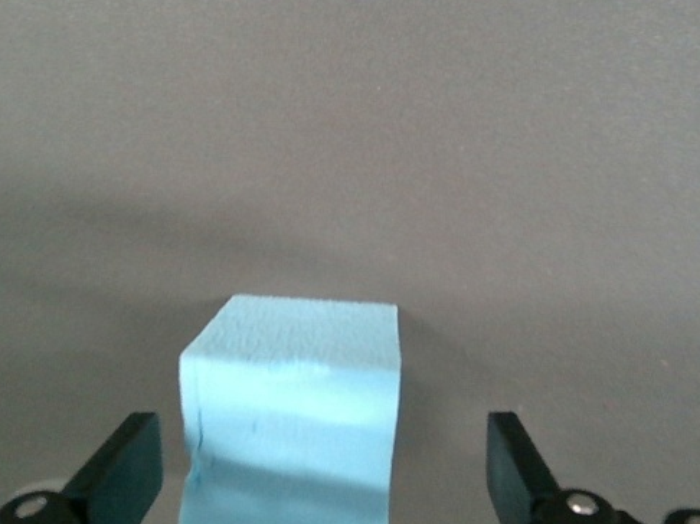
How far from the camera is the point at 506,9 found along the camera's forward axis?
6.85 inches

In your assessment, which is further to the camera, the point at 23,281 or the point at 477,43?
the point at 23,281

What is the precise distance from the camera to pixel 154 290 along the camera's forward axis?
0.197m

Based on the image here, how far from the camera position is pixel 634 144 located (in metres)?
0.182

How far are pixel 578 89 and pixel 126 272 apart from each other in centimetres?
16.5

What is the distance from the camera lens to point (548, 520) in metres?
0.104

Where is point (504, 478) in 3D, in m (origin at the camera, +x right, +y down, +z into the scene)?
(0.036, 0.051, 0.133)

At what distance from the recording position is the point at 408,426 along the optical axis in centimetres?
20.6

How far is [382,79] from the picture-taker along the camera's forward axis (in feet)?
0.589

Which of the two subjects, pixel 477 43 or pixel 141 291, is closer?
pixel 477 43

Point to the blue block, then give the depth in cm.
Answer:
(291, 435), 14.4 cm

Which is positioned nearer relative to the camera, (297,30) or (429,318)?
(297,30)

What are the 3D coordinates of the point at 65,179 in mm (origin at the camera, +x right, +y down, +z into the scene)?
(-98, -28, 189)

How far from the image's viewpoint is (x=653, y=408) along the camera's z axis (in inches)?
7.98

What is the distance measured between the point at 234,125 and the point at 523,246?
0.348ft

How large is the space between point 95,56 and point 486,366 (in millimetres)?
170

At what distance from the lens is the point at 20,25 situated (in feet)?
0.584
